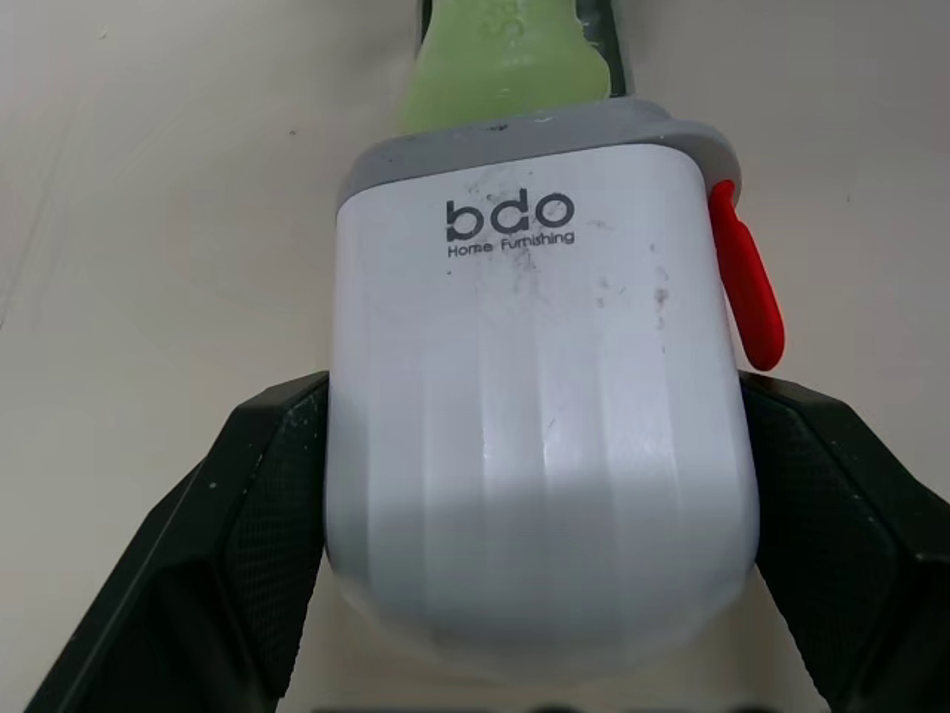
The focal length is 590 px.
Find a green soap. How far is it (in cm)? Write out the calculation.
Location: (496, 58)
Edge pixels: (416, 68), (584, 38)
Apparent span = √((584 − 416)² + (68 − 38)²) = 171 px
Actual span ≈ 3.4 cm
Distance = focal length × actual span / apparent span = 590 × 3.4 / 171 = 11.7 cm
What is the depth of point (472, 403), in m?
0.074
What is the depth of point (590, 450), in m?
0.070
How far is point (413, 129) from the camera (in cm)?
11.4
